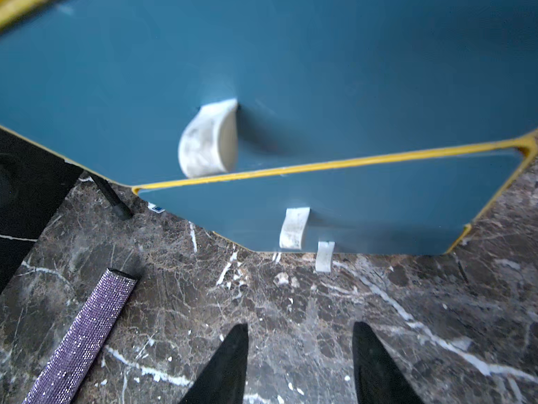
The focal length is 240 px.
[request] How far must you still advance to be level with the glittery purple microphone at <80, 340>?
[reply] 0.104 meters.
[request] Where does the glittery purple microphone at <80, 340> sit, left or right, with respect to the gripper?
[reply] Left.
